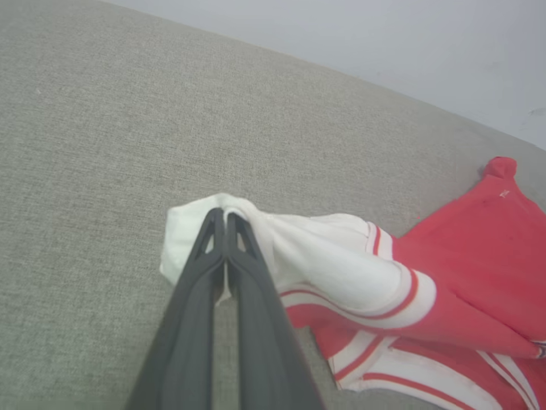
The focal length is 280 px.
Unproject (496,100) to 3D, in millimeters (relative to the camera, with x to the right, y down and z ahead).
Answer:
(529, -248, 705)

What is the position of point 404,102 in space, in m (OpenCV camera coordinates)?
(0.191, -0.150, 0.427)

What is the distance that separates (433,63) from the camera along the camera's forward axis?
623 mm

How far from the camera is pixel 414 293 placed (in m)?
0.124

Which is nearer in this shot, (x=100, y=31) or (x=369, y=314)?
(x=369, y=314)

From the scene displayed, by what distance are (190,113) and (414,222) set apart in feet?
0.697

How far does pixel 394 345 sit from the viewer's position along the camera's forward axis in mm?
177

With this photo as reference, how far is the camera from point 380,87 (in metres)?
0.432

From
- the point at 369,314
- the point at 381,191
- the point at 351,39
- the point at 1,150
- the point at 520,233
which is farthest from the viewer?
the point at 351,39

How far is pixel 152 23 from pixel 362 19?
0.407 m

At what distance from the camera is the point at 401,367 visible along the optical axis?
6.94 inches

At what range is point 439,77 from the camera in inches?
25.55

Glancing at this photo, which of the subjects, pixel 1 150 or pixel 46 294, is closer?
pixel 46 294

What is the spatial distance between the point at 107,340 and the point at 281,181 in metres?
0.154

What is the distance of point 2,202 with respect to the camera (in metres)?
0.136

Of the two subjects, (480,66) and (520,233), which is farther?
(480,66)

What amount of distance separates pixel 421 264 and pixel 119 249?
205 mm

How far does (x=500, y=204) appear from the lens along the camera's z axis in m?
0.322

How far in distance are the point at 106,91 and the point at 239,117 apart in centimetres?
11.5

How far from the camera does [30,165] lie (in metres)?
0.153

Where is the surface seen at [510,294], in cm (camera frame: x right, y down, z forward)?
(18.3, 6.9, 23.4)

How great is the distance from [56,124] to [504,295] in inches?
13.97

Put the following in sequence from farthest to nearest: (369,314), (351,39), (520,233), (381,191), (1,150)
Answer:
(351,39), (520,233), (381,191), (1,150), (369,314)
